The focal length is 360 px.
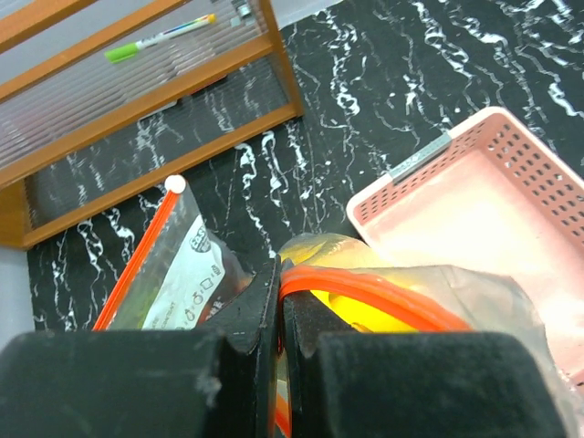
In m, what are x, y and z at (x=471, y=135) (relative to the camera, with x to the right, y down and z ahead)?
(0.216, -0.100, 0.412)

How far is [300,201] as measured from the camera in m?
0.50

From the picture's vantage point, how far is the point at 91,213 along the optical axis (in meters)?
0.55

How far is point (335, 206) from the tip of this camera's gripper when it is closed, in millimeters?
346

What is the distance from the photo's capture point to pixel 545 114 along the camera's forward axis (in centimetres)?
45.8

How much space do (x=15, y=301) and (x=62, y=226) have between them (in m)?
0.13

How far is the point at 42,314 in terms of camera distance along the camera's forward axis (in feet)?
1.77

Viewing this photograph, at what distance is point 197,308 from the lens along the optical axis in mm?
341

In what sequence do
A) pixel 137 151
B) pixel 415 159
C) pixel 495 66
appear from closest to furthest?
pixel 415 159 < pixel 495 66 < pixel 137 151

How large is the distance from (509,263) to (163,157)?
505 mm

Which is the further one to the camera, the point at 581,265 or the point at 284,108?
the point at 284,108

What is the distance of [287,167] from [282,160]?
15 mm

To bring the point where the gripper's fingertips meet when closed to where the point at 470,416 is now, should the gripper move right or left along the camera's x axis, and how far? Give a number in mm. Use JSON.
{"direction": "right", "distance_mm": 17}

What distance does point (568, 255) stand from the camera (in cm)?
41.1

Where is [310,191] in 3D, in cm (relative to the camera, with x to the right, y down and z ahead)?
(3.5, -4.2, 50.0)

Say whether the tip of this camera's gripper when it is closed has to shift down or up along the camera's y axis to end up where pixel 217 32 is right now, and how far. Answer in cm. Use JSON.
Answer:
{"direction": "up", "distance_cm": 23.6}

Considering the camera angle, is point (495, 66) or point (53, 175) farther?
point (53, 175)

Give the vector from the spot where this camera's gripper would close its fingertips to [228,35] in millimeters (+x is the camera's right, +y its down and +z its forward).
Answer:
(-63, -230, 254)

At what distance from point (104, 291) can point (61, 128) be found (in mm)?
239

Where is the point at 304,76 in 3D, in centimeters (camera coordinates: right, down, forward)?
(2.9, -22.4, 55.0)

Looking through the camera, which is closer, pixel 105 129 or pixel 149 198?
pixel 105 129

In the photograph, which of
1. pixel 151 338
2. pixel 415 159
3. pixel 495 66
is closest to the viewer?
pixel 151 338

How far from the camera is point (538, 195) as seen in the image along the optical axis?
0.41 meters

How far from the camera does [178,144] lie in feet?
1.86

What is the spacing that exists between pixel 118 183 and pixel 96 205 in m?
0.05

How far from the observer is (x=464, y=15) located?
519 millimetres

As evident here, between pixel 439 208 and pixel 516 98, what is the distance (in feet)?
0.61
